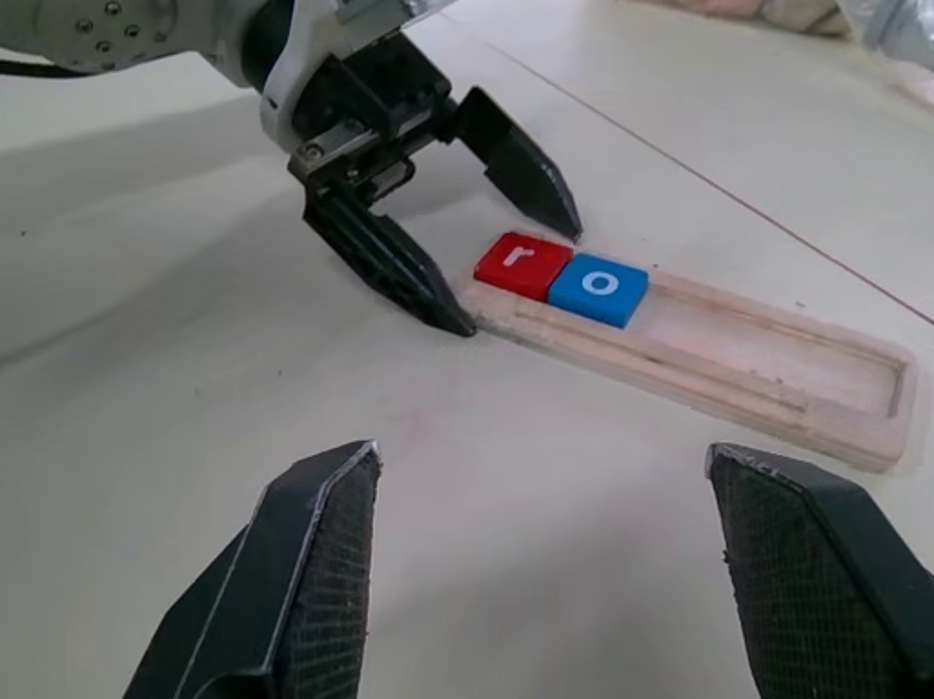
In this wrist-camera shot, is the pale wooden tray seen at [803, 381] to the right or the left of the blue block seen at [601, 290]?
Right

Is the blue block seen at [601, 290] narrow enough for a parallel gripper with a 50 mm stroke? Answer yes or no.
Yes

